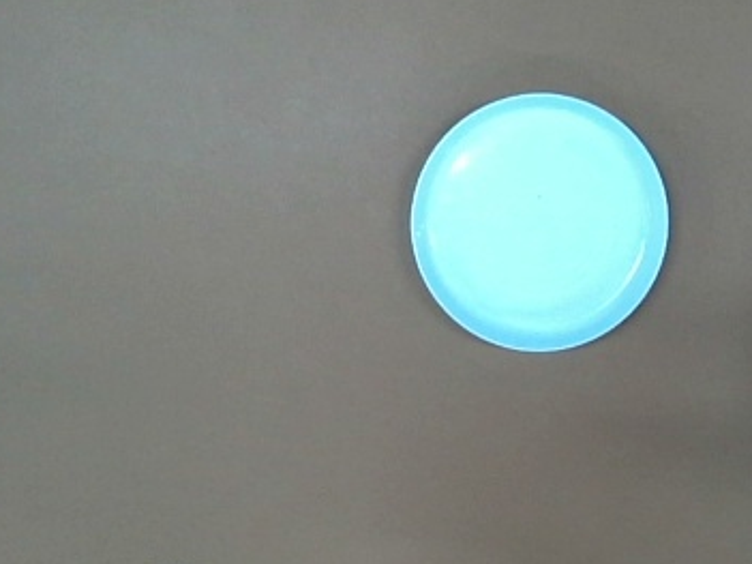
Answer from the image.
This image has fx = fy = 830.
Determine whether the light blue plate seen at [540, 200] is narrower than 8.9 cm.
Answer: no
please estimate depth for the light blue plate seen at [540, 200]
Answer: approximately 609 mm
